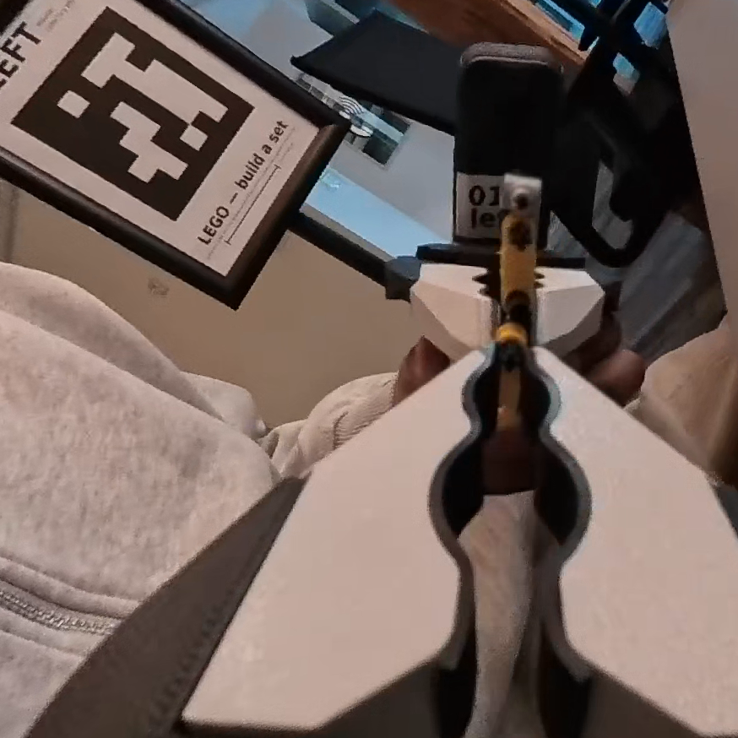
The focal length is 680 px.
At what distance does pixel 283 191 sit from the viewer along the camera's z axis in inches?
29.61

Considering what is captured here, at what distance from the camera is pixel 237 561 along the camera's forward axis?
0.085m

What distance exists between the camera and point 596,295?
21.5 cm

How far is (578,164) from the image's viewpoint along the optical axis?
1.227 m

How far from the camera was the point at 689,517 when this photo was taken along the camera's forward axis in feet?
0.264

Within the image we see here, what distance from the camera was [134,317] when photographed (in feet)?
14.657

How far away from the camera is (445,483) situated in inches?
3.71
